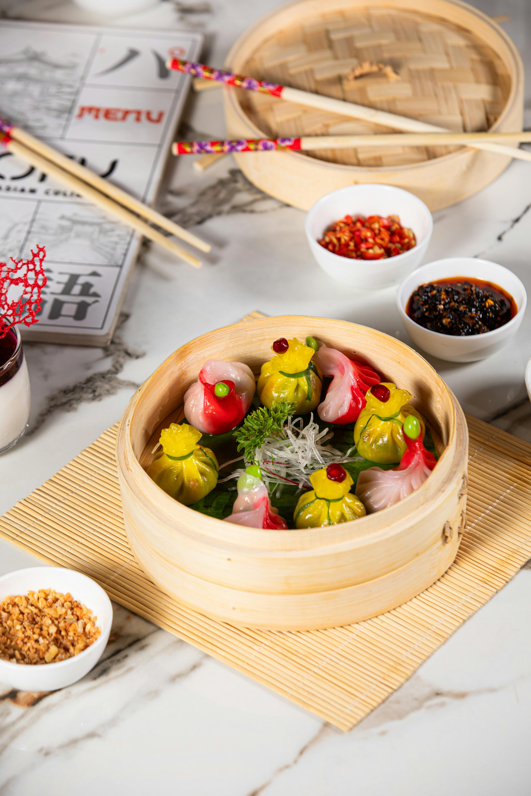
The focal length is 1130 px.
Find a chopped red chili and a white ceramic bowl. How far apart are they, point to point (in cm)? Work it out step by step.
Chopped red chili: pixel (369, 237), depth ≈ 73.2 cm
White ceramic bowl: pixel (369, 208), depth ≈ 75.6 cm
Offset across the image ≈ 2.3 cm
Depth offset = 75.6 − 73.2 = 2.4 cm
Distance = √(offset across the image² + depth offset²) = √(2.3² + 2.4²) = 3.3 cm
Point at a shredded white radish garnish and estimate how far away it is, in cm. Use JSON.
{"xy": [295, 455], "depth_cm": 60.4}
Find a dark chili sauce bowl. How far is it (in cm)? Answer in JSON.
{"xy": [460, 340], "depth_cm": 66.9}
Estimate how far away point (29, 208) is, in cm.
82.2
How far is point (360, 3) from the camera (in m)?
0.886
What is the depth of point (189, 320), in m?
0.755
